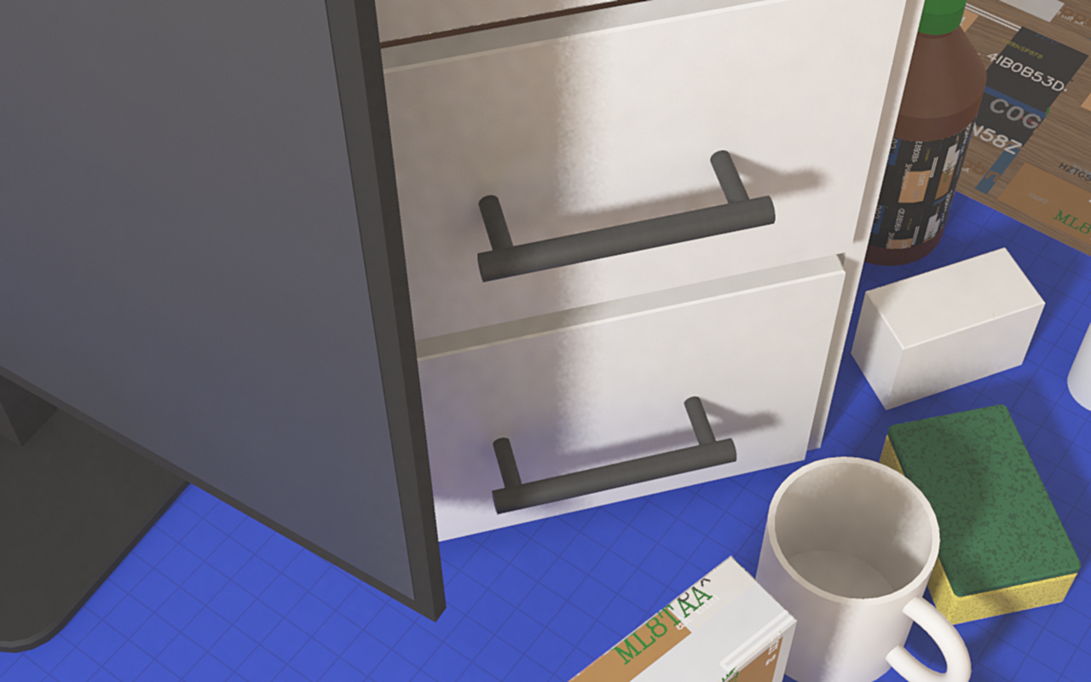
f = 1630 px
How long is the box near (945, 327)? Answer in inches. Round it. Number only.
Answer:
4
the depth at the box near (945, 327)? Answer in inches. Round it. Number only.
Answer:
32
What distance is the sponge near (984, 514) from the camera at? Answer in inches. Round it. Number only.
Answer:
30
